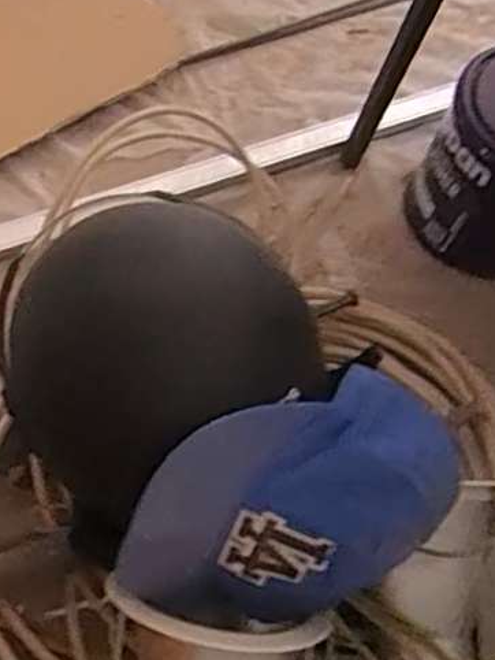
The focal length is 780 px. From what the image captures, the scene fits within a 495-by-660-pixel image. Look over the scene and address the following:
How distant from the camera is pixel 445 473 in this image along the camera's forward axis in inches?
21.56

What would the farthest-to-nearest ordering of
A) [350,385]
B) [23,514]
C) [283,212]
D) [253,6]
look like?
[253,6] → [283,212] → [23,514] → [350,385]

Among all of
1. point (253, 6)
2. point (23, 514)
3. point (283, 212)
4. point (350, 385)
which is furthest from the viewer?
point (253, 6)

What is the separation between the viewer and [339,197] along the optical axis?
93.7 centimetres

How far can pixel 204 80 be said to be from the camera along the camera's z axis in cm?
98.4

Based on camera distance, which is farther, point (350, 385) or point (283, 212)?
point (283, 212)

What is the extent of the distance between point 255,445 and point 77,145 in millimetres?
533

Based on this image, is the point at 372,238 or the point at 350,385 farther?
the point at 372,238

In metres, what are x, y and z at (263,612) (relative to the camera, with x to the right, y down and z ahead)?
(0.009, 0.201, 0.583)

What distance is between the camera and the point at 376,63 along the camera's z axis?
1.031m

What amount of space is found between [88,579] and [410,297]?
467 mm

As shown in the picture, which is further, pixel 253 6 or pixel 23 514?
pixel 253 6

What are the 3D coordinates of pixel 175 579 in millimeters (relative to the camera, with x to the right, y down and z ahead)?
(-52, 174, 558)

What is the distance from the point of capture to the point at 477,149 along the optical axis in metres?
0.780

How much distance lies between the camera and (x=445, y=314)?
0.895m

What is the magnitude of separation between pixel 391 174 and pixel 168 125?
272 mm

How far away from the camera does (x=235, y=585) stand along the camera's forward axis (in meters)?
0.558

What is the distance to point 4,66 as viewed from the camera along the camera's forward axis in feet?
3.055

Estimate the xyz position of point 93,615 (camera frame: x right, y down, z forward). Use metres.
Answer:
(-0.135, 0.246, 0.683)

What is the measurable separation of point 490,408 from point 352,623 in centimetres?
26.3

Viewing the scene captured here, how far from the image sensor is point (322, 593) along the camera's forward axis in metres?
0.553

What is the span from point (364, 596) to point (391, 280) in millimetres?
390

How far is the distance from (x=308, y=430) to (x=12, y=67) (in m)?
0.654
